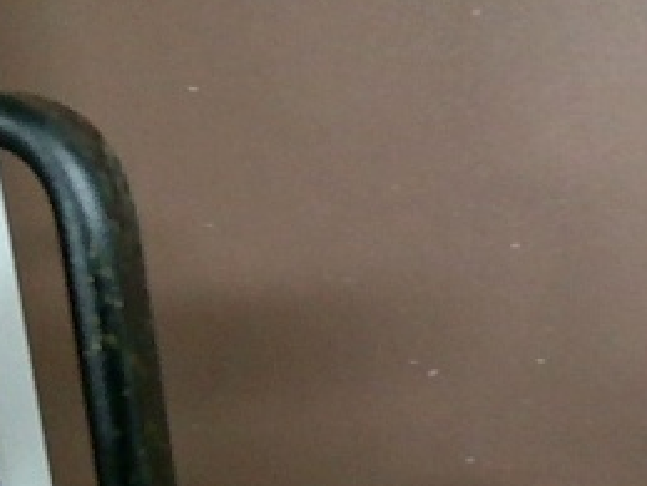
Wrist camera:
Give the depth of the point at (506, 230) relative to the camera. (Unit: centimeters) Format: JSON

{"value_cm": 28.3}

Checking: how far is the point at (451, 168) from the point at (508, 11) in centimeters? Format: JSON

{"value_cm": 4.8}

what depth is the point at (65, 352) at
(Unit: centimeters) Format: JSON

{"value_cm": 30.5}

Distance of the point at (327, 190) from the lens in centimeters? Format: JSON

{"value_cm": 29.0}

